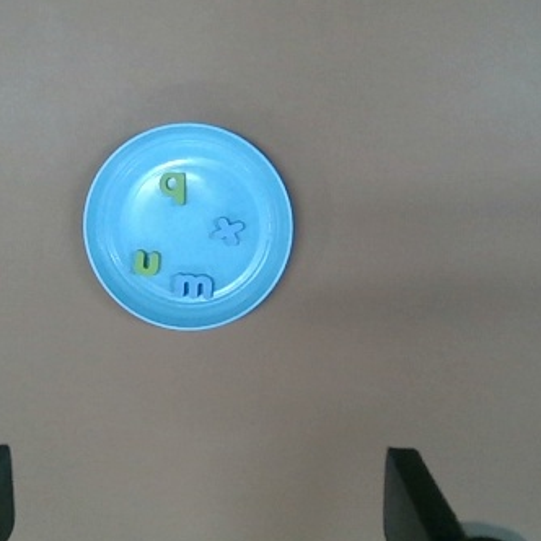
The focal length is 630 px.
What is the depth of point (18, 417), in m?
0.660
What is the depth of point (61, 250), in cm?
63.1
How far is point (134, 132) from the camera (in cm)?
61.3
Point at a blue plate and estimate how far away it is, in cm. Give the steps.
Pixel: (188, 209)
Edge pixels: (83, 227), (292, 227)
Size in the image = 292 - 83 = 209 px
Real size: about 20.0 cm
Depth = focal length * real size / size in the image = 630 * 20.0 / 209 = 60.3 cm
